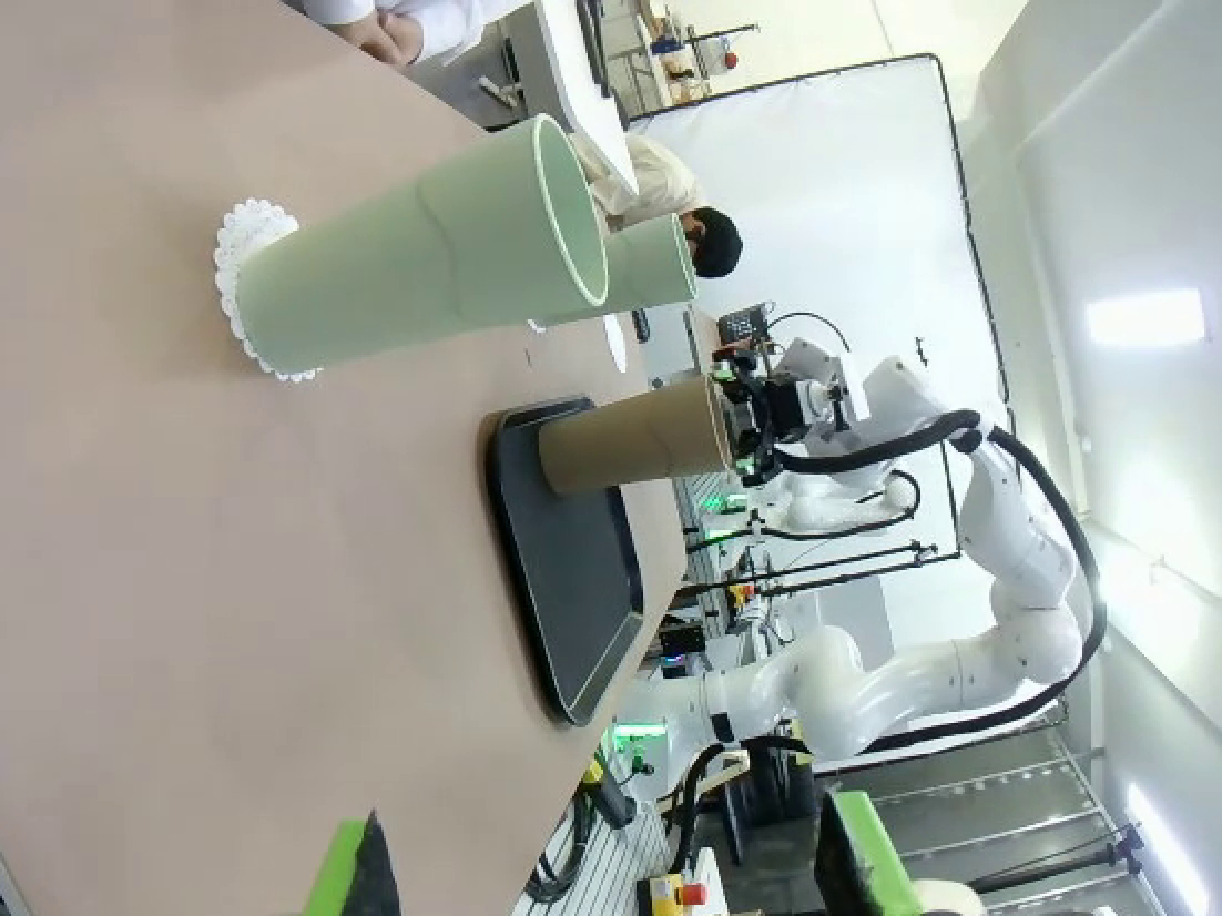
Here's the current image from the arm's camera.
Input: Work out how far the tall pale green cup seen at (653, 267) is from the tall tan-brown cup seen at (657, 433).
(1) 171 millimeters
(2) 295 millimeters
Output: 1
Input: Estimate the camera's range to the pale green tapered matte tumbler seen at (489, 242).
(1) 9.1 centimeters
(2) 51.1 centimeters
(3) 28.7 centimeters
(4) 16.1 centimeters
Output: 3
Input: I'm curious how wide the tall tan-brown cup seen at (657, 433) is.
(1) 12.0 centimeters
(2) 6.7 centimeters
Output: 2
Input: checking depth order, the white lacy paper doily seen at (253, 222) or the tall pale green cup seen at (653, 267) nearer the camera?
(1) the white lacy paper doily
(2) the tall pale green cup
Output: 1
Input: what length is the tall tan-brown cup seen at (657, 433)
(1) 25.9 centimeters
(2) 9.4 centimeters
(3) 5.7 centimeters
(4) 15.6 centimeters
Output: 4
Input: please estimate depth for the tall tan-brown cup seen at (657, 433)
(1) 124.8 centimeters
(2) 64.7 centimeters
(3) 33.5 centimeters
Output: 2
